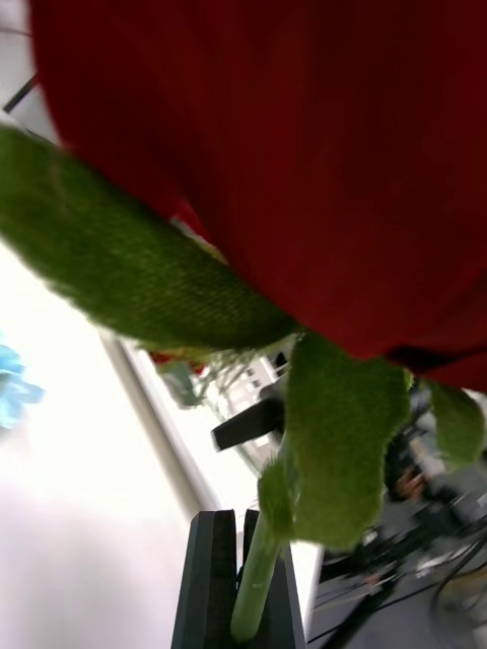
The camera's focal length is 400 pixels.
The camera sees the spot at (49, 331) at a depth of 488 millimetres.
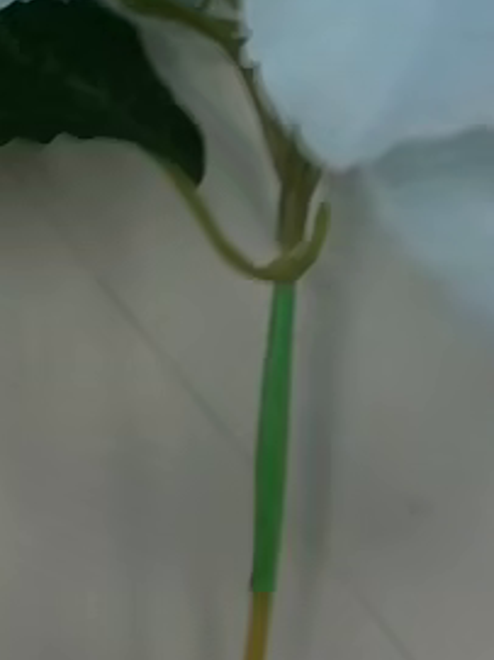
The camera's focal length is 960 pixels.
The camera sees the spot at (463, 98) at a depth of 80 millimetres.
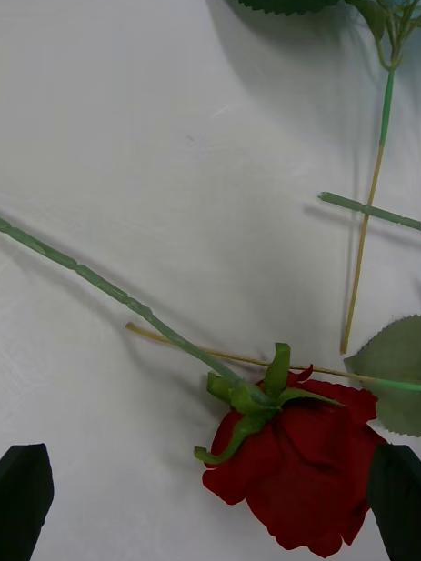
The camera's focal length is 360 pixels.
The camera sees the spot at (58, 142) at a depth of 183 millimetres.
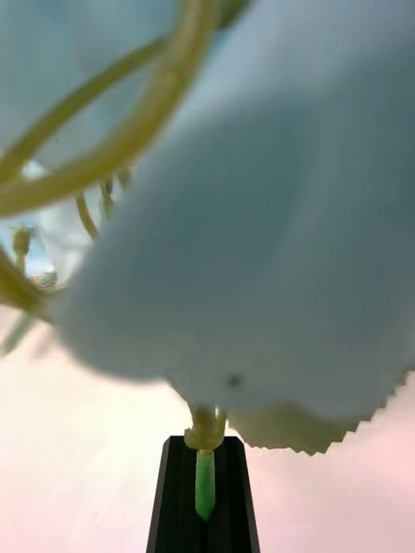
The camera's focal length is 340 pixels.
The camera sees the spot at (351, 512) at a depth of 160 millimetres.
